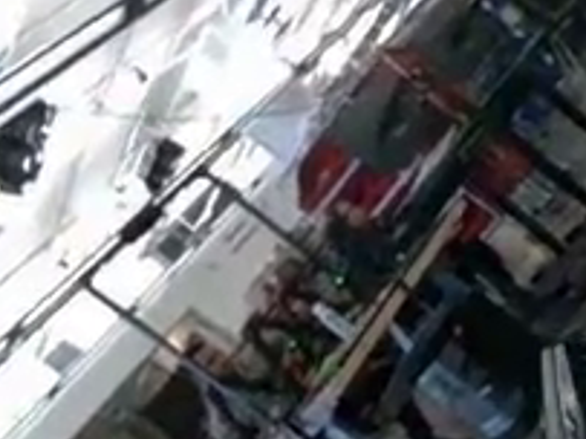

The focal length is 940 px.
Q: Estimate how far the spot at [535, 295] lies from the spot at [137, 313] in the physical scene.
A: ~1.9 metres.
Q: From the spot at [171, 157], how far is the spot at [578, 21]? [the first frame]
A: ~2.2 metres.
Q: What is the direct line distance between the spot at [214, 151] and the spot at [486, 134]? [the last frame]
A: ~1.4 metres.
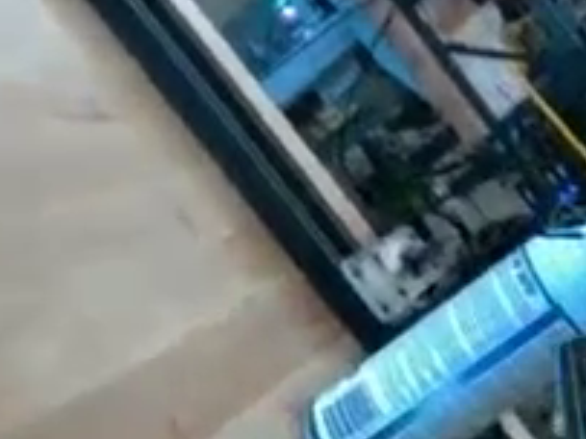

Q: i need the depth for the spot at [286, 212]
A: ~0.7 metres.
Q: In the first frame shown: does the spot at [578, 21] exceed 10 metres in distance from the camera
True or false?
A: False.
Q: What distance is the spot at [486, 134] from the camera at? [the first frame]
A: ~4.8 metres.
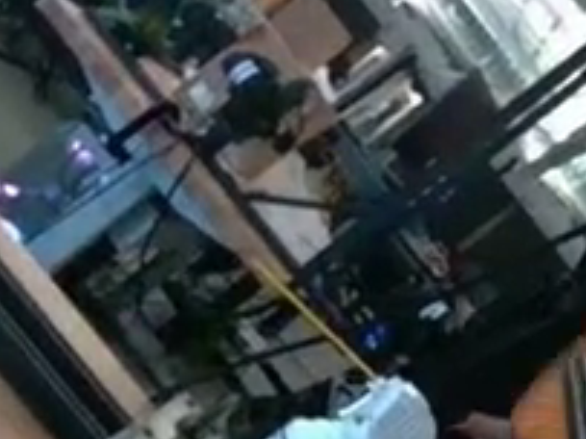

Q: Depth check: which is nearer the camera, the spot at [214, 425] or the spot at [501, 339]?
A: The spot at [501, 339].
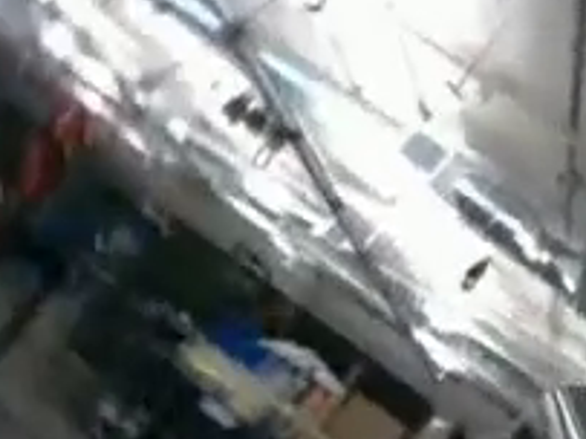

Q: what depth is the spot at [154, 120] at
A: ~5.4 metres.
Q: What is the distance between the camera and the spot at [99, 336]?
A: ~5.5 metres.
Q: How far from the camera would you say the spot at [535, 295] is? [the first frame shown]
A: ~4.5 metres.
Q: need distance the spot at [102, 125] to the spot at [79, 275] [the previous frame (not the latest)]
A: ~0.4 metres.
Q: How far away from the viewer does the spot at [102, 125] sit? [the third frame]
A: ~2.4 metres.
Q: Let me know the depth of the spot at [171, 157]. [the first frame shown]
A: ~5.1 metres.
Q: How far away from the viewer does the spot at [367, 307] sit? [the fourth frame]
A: ~5.5 metres.
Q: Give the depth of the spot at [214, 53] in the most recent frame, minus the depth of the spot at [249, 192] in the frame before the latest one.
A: 2.9 metres.
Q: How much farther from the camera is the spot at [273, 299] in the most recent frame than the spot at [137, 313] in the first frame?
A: 0.8 metres.
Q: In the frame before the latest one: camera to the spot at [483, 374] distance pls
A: ~0.5 metres.
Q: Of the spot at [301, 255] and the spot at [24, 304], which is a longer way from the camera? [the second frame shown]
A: The spot at [301, 255].
